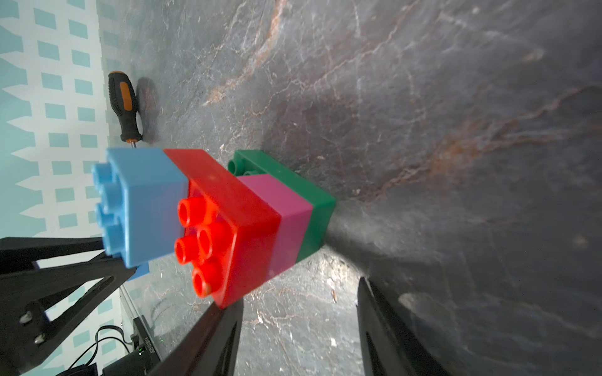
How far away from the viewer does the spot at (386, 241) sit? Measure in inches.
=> 3.5 inches.
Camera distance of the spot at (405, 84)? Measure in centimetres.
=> 8.0 centimetres.
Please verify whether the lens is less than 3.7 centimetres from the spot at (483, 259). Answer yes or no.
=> No.
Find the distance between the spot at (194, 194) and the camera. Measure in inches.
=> 3.1 inches.
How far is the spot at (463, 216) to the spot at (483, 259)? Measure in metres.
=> 0.014 metres.
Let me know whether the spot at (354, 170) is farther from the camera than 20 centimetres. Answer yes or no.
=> No.
